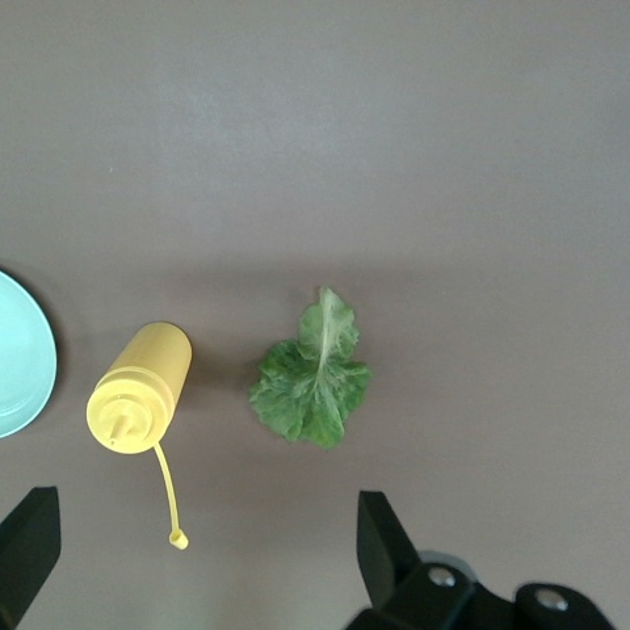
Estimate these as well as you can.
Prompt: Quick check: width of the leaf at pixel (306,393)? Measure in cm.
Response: I'd say 10.9 centimetres.

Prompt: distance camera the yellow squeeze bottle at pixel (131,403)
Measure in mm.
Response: The yellow squeeze bottle at pixel (131,403) sits about 372 millimetres away.

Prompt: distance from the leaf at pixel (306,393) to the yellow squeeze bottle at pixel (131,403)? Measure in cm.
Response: It's about 21.4 centimetres.

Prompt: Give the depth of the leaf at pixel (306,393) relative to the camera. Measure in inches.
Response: About 20.8 inches.

